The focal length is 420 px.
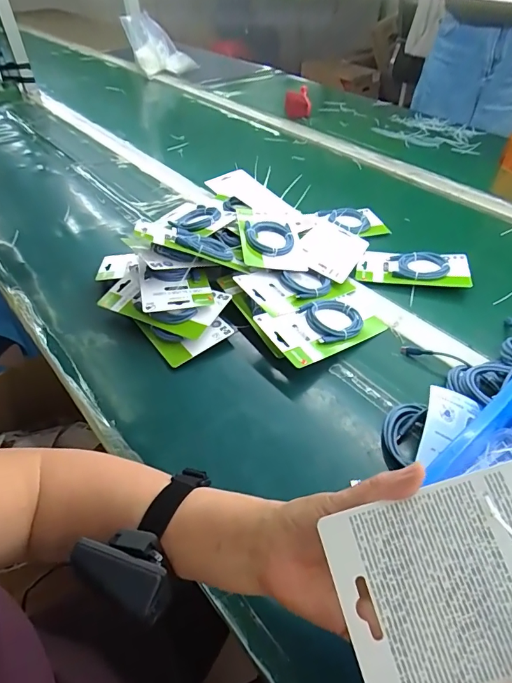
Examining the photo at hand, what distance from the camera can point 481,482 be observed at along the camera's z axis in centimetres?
23.9

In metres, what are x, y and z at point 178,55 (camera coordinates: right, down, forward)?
(-0.320, -1.185, 1.734)

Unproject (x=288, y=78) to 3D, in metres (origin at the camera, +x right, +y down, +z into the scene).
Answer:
(0.122, -0.998, 1.593)

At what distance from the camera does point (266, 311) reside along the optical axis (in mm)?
590

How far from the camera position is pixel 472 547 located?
9.05 inches

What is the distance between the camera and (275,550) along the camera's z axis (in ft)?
0.882

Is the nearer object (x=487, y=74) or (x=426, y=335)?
(x=426, y=335)

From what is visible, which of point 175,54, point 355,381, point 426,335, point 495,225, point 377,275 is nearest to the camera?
point 355,381

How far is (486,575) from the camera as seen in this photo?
22.6 centimetres

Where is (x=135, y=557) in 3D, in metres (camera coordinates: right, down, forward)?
(-0.079, 0.142, 0.275)

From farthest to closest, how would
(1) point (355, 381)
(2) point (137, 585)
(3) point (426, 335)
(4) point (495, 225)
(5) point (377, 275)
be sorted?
(4) point (495, 225)
(5) point (377, 275)
(3) point (426, 335)
(1) point (355, 381)
(2) point (137, 585)

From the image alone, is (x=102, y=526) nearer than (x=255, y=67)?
Yes

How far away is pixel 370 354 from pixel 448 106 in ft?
3.541

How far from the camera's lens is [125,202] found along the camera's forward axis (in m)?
0.859

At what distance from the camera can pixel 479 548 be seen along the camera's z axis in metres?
0.229

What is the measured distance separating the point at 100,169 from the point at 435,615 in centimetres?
109.9

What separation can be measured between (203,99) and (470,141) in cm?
89.2

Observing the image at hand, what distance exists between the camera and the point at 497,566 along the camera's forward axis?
226mm

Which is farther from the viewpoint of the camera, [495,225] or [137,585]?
[495,225]

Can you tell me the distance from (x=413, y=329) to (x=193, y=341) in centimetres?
31.8

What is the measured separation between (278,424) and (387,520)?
25.9 cm

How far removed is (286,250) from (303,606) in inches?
20.13

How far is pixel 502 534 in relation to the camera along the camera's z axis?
0.753 feet
